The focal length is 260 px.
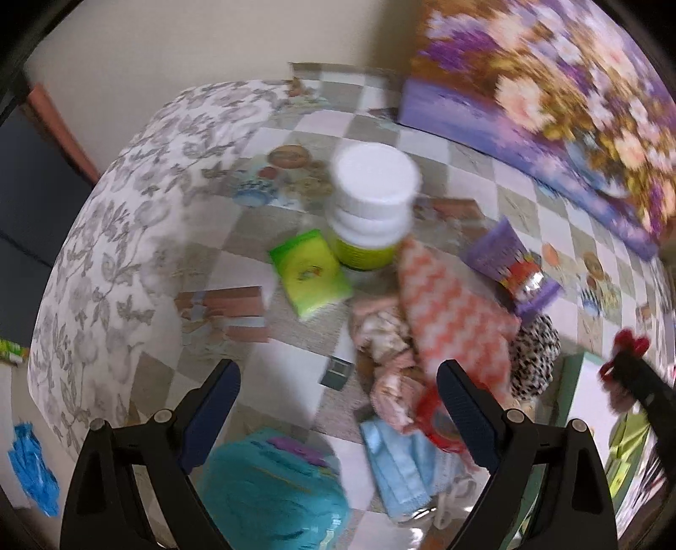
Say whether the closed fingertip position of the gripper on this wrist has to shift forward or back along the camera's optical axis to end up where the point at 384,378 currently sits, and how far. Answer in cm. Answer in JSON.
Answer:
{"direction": "forward", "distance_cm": 3.5}

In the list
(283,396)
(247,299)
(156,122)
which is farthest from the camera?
(156,122)

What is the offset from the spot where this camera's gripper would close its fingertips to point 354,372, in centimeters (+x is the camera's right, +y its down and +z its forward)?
(1.4, 2.9, 6.6)

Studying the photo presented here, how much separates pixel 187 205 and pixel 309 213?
0.480ft

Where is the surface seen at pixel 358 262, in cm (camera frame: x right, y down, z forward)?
(1.6, -2.0, 19.2)

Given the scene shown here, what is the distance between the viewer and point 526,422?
61 millimetres

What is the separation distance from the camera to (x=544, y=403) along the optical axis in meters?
0.18

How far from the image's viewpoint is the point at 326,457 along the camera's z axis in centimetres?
16.6

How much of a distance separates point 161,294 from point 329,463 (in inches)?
8.61

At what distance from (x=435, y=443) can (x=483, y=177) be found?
289 mm

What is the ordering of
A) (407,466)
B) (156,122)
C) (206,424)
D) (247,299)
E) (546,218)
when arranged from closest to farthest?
1. (206,424)
2. (407,466)
3. (247,299)
4. (546,218)
5. (156,122)

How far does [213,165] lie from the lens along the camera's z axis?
270mm

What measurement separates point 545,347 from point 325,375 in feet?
0.66

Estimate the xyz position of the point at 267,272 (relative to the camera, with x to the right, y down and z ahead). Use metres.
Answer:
(-0.061, -0.016, 0.224)

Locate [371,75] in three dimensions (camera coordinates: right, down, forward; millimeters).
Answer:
(49, -303, 272)

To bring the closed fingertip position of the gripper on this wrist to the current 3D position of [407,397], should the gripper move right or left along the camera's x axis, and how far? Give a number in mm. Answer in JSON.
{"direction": "right", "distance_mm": 48}

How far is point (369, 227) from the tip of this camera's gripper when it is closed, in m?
0.08

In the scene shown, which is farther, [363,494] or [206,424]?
[363,494]

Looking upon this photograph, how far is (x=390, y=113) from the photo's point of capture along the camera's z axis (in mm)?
296

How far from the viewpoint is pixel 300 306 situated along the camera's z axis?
0.19m

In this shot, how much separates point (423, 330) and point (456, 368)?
2.67 inches

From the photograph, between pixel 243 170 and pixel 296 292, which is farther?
pixel 243 170

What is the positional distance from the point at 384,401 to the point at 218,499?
123mm

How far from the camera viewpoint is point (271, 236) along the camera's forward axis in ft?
0.77

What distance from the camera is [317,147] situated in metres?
0.27

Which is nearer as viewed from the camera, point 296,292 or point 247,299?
point 296,292

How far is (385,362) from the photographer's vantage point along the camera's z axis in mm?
176
